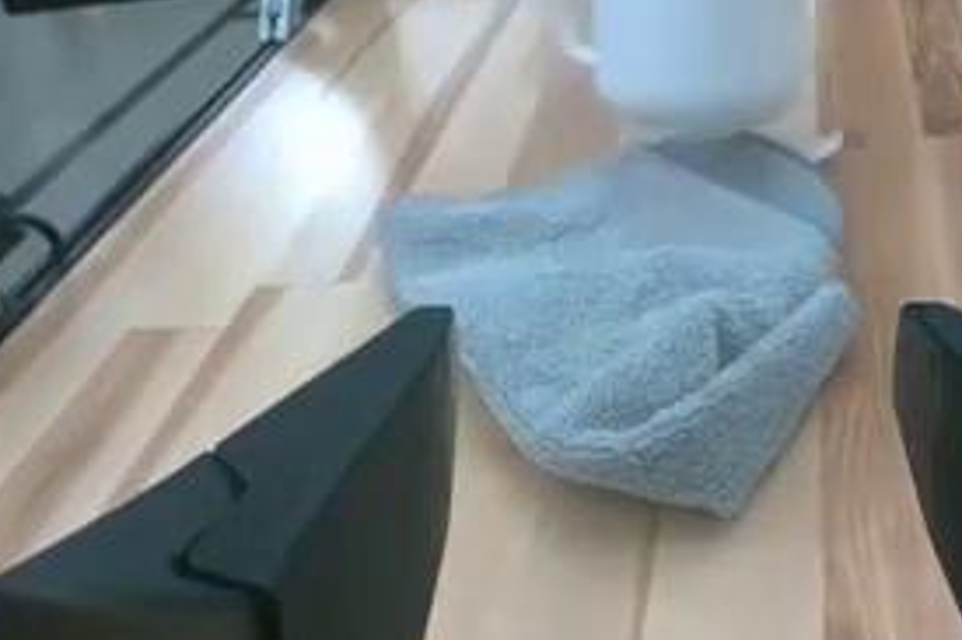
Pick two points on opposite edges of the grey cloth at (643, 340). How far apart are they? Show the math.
True span ≈ 11.5 cm
Opposite edges: (475, 377), (847, 297)
Span in the image = √((847 − 475)² + (377 − 297)²) = 381 px
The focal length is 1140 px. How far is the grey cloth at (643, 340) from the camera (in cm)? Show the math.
Depth = focal length × true span / span in the image = 1140 × 11.5 / 381 = 34.4 cm
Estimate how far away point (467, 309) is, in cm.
37.7
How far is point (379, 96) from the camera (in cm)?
60.9
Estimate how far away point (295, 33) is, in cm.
71.7
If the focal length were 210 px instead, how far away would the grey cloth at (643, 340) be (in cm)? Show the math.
Depth = focal length × true span / span in the image = 210 × 11.5 / 381 = 6.3 cm
